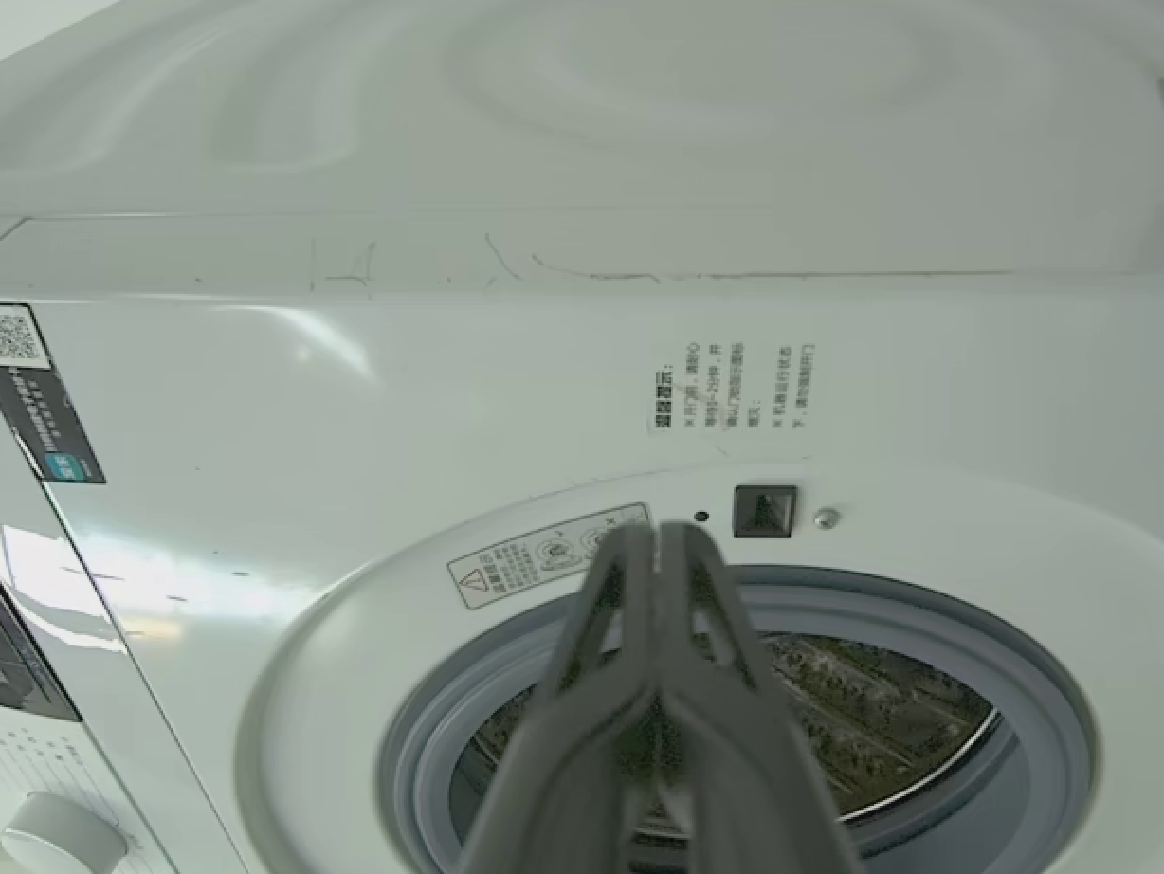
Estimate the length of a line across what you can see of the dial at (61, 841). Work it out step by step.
True size: about 5.4 cm
Endpoints: (15, 813), (113, 872)
Apparent size = sqrt((113 - 15)^2 + (872 - 813)^2) = 114 px
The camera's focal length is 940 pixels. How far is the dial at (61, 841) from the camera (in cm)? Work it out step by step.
Distance from the camera = focal length * true size / apparent size = 940 * 5.4 / 114 = 44.5 cm
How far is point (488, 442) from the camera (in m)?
0.299
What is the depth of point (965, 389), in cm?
28.6
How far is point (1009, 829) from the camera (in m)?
0.481
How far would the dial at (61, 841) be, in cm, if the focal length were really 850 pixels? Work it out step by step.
Distance from the camera = focal length * true size / apparent size = 850 * 5.4 / 114 = 40.3 cm
